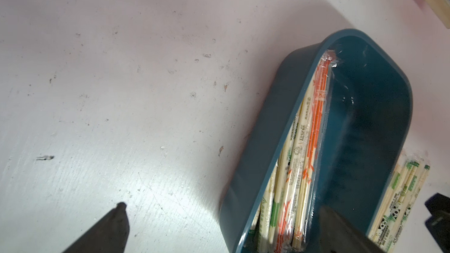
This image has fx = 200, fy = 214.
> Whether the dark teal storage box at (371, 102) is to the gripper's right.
Yes
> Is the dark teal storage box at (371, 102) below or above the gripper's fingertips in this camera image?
Above
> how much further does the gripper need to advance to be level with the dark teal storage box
About 174 mm
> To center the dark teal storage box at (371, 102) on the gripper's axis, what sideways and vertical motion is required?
196 mm right and 26 mm down
